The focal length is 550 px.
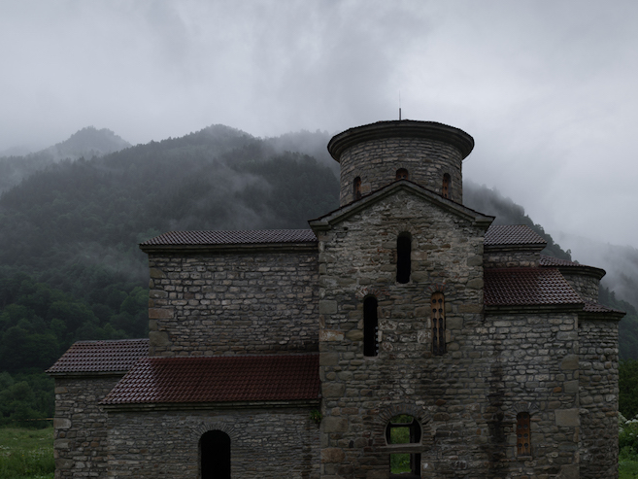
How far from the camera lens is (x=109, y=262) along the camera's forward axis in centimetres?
7663

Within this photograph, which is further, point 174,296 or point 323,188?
point 323,188

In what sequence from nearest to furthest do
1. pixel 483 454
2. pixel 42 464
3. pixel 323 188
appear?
pixel 483 454, pixel 42 464, pixel 323 188

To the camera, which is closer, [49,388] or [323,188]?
[49,388]

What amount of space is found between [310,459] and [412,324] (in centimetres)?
412

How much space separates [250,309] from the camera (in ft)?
50.6

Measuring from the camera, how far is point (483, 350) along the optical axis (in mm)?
13225

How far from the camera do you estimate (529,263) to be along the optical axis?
15.0m

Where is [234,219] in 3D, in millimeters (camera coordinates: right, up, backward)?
(-11821, 2803, -78343)

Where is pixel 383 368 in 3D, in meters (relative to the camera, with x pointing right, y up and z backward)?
(1.60, -3.20, -13.35)

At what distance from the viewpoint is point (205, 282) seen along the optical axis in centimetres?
1554

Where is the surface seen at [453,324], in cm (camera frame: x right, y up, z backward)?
(334, -210, -1334)

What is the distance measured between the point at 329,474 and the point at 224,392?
325cm

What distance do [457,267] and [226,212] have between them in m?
68.6

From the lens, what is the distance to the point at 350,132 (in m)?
17.2

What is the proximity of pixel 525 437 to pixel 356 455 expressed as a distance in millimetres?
4157

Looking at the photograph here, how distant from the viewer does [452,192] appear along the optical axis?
17.1 metres

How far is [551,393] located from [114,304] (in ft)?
200

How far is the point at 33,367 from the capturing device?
187 ft

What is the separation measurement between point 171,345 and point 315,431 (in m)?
4.85

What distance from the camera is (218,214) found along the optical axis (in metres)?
80.7

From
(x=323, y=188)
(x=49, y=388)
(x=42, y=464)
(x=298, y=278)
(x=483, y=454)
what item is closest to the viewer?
(x=483, y=454)

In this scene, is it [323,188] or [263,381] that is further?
[323,188]
